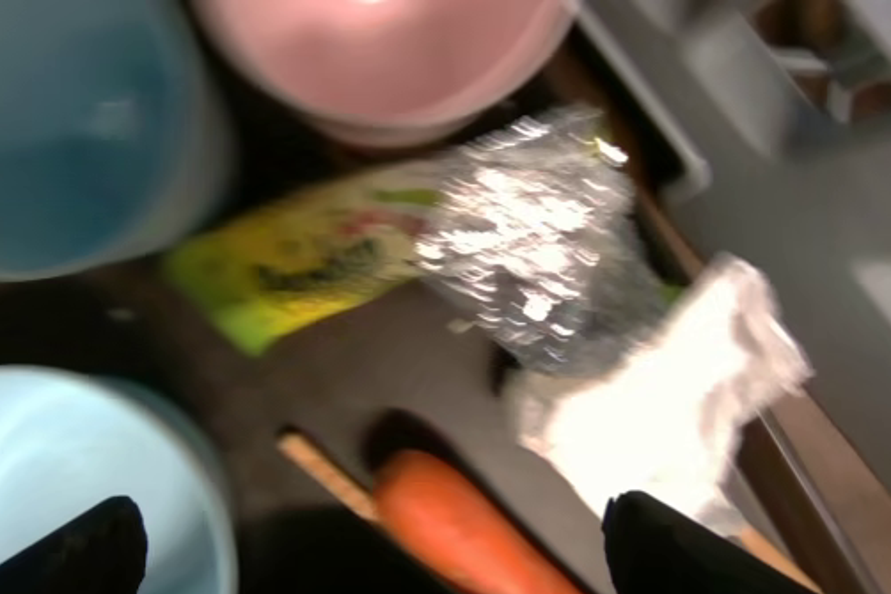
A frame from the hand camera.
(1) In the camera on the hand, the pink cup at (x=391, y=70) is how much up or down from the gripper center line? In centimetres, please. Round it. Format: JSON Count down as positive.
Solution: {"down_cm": -6}
